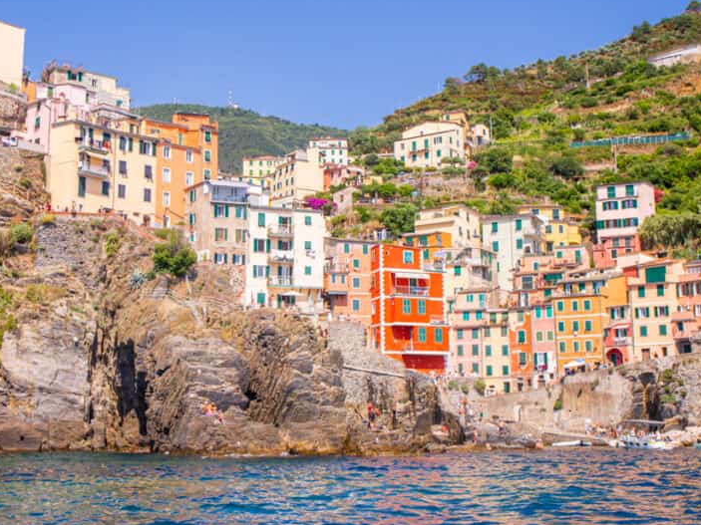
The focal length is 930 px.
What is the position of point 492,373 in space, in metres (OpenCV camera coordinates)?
(11.60, 9.05, 76.29)

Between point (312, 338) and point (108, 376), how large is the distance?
13.8 meters

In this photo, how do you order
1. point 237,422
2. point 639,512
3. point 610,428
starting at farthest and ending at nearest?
point 610,428, point 237,422, point 639,512

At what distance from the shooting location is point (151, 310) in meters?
58.5

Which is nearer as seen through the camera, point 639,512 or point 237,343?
point 639,512

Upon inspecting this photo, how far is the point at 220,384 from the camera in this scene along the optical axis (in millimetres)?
53829

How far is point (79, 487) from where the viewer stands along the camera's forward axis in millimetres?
34740

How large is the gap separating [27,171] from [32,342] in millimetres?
17899

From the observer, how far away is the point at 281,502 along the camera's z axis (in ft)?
102

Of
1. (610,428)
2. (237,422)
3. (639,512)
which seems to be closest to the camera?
(639,512)

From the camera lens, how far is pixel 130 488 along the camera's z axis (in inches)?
1352

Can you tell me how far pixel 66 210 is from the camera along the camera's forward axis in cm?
6741

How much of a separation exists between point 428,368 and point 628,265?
18.8 meters

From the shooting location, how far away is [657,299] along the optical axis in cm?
6976

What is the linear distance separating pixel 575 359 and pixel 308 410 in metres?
26.8

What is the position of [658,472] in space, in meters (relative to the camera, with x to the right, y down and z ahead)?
(13.25, 9.04, 40.14)

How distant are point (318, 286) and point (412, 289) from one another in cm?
728

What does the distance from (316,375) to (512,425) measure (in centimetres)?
1753

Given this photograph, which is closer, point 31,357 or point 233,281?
point 31,357

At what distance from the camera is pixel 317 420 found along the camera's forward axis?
55.4 meters

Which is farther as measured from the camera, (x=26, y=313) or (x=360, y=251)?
(x=360, y=251)

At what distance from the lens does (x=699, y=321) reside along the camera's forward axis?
6779cm

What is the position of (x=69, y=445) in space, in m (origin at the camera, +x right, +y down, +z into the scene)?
(-16.88, 11.00, 56.45)
